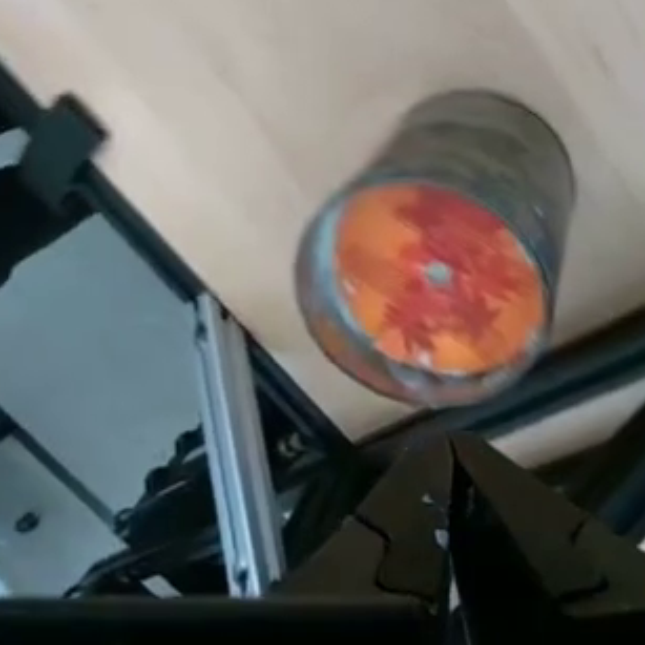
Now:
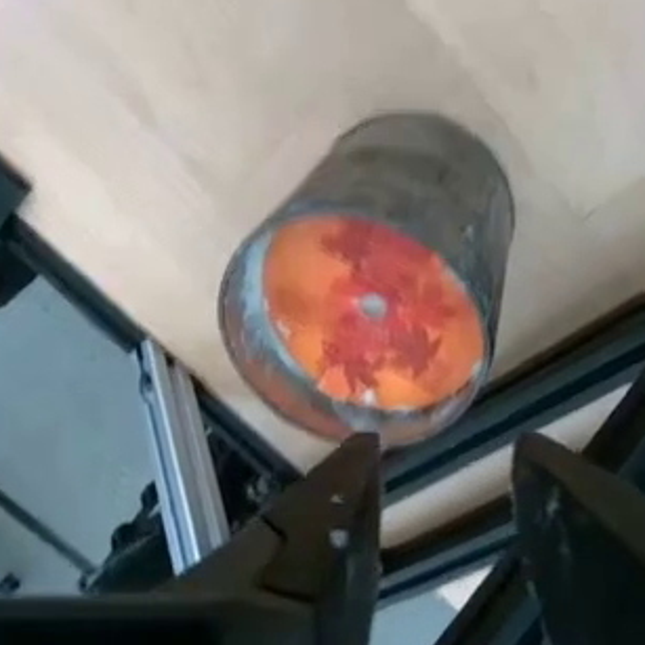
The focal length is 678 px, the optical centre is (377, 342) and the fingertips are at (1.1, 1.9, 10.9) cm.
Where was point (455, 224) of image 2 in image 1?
[527, 201]
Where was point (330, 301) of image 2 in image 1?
[397, 266]
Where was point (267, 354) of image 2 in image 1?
[331, 311]
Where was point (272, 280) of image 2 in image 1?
[344, 242]
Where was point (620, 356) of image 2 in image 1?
out of view
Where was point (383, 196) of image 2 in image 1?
[460, 170]
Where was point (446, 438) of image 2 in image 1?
[495, 402]
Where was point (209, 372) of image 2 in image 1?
[259, 325]
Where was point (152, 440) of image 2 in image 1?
[202, 393]
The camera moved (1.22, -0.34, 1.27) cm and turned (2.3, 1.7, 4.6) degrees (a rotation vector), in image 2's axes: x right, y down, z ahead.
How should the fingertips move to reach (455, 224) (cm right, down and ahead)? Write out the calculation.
Same point in image 1: (527, 201)
Lens distortion: small
Corrected for the turn = (527, 201) rotated by (-2.3, -1.7, -4.6) degrees = (494, 219)
Shift in x = 494 - 455 = 39 px
Pixels from centre = 494 - 377 = 117 px
Depth = (focal length * move right - pixels from centre * move ahead) / shift = (678 * 1.22 - 117 * 1.27) / 39 = (827.16 - 148.59) / 39 = 678.57 / 39 = 17.4 cm
Right of the camera = (x - centre x) * depth / focal length = (455 - 377) * 17.4 / 678 = 2.0 cm
Down from the camera = (y - centre y) * depth / focal length = (224 - 342) * 17.4 / 678 = -3.0 cm
Offset = (right, down, depth) - fingertips = (2.0, -3.0, 17.4) - (1.1, 1.9, 10.9) = (0.9, -4.9, 6.5) cm
Between the fingers? no
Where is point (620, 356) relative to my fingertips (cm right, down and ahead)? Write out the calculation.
Same point in image 1: out of view, so can't triangulate
Depth by eye: about 24.7 cm
Right of the camera = (x - centre x) * depth / focal length = (620 - 377) * 24.7 / 678 = 8.9 cm
Down from the camera = (y - centre y) * depth / focal length = (356 - 342) * 24.7 / 678 = 0.5 cm
Offset = (right, down, depth) - fingertips = (8.9, 0.5, 24.7) - (1.1, 1.9, 10.9) = (7.8, -1.4, 13.8) cm
Between the fingers? no
